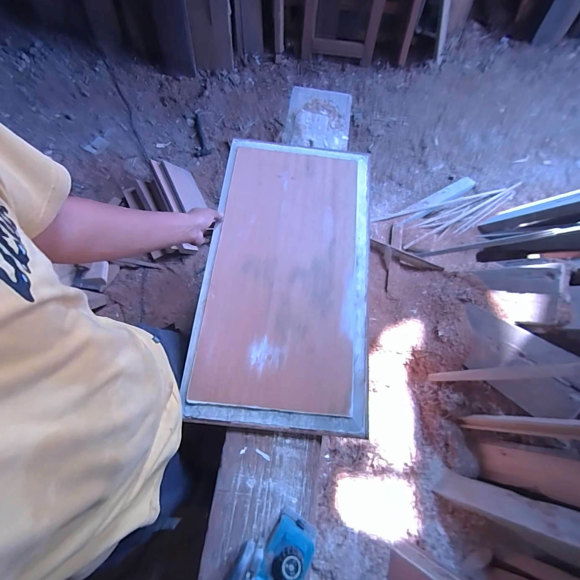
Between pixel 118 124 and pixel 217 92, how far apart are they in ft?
2.102

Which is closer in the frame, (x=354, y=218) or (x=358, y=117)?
(x=354, y=218)

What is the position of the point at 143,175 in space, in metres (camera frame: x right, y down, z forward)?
(-0.826, -0.646, 1.665)

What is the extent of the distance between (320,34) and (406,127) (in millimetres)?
830

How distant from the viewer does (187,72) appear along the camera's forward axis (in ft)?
6.265

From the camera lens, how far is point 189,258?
1.477 m

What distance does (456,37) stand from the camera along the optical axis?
1935mm

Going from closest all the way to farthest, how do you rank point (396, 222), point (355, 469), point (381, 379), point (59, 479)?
point (59, 479)
point (355, 469)
point (381, 379)
point (396, 222)

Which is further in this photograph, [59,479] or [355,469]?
[355,469]

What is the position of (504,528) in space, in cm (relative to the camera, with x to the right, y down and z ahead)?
(55.3, 61.5, 76.1)

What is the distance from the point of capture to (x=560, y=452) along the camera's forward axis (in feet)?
2.448

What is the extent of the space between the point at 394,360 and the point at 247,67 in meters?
2.050

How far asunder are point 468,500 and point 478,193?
1.415 metres

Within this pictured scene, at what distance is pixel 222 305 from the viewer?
2.258ft

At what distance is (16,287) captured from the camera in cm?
20.4

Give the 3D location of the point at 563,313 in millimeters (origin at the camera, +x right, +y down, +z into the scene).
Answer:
(774, 67, 834)

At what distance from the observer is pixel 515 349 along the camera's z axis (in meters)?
0.875

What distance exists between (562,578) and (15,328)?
112.9cm

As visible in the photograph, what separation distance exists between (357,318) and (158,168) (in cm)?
135.5

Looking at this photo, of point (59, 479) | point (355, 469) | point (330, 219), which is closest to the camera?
point (59, 479)

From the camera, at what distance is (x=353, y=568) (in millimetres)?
811

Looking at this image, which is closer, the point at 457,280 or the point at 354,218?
the point at 354,218

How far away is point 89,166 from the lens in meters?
1.658
